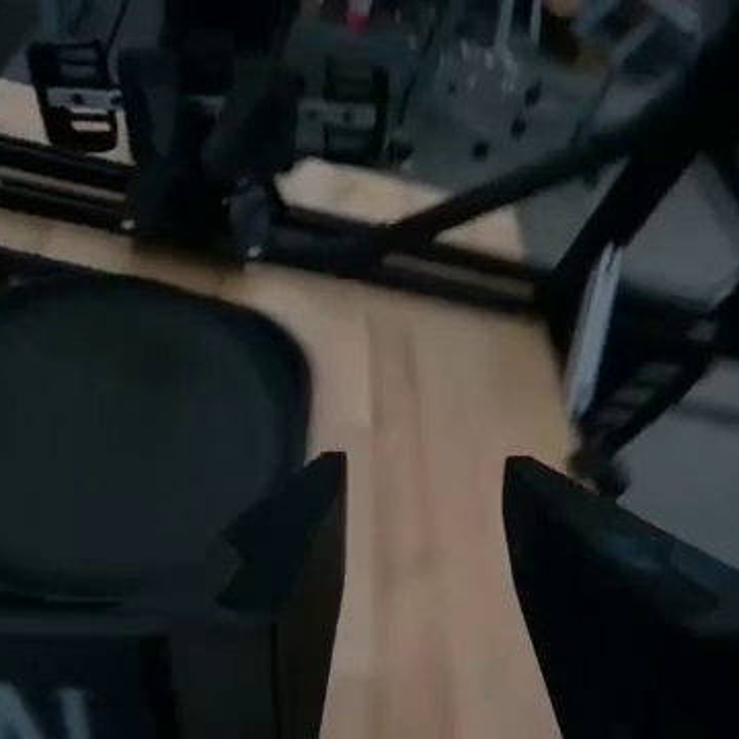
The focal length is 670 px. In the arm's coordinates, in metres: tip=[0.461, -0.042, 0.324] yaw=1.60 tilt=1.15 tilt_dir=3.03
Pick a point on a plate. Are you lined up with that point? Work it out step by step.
Plate: pixel (93, 444)
Going straight down, the gripper lands: below the picture
Gap right in the picture: about -0.114 m
Gap up in the picture: about 0.211 m
Picture right, in the arm's axes = (cos(yaw), sin(yaw)) = (cos(1.60), sin(1.60)) = (-0.029, 1.000)
Picture up, in the arm's axes = (-sin(yaw), cos(yaw)) = (-1.000, -0.029)
Move = gap right * picture right + gap up * picture up = -0.114 * (-0.029, 1.000) + 0.211 * (-1.000, -0.029) = (-0.208, -0.120) m
Target = tip + move = (0.461, -0.042) + (-0.208, -0.120) = (0.253, -0.162) m
Distance to move = sqrt((-0.208)^2 + (-0.120)^2) = 0.240 m
Lined up (within 0.02 m)? 0.240 >= 0.02, so no
